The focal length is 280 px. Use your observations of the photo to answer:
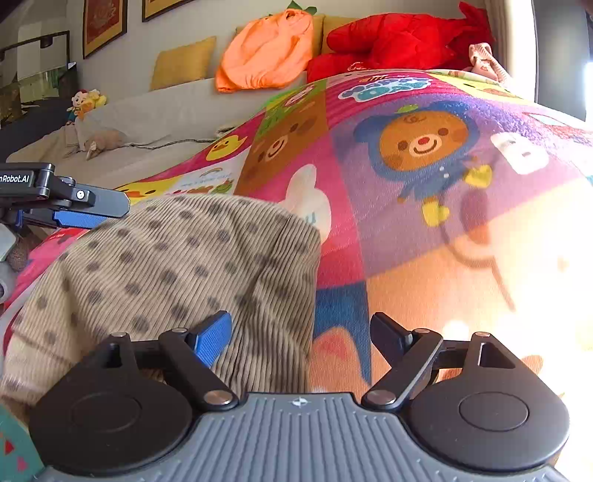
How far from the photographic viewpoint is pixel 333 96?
37.8 centimetres

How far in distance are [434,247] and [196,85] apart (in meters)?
1.132

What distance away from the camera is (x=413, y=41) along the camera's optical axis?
0.489 m

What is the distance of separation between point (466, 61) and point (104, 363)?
746mm

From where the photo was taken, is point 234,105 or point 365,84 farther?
point 234,105

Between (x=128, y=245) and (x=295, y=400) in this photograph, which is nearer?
(x=295, y=400)

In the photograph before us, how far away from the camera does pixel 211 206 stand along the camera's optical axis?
18.7 centimetres

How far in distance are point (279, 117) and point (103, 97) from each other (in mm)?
1822

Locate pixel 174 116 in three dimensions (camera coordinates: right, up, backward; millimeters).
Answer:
(-555, 591, -1018)

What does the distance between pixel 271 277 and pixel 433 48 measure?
26.98 inches

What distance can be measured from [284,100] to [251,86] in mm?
300

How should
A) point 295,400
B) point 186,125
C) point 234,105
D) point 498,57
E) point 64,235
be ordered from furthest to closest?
point 186,125
point 234,105
point 498,57
point 64,235
point 295,400

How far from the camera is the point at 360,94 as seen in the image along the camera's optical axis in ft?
1.077

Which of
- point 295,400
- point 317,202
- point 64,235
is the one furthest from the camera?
point 64,235

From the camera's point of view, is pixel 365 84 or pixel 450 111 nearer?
pixel 450 111

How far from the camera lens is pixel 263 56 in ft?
2.571

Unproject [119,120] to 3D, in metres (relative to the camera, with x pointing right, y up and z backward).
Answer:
(-1.006, 0.728, -1.171)

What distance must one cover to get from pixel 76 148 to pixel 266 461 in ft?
7.126

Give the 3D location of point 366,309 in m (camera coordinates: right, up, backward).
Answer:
(0.046, -0.040, -0.187)

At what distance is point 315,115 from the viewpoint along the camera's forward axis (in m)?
0.364

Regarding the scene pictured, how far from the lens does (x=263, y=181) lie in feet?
1.231

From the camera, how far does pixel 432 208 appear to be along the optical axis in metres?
0.183

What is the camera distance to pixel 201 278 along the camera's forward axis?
6.25 inches
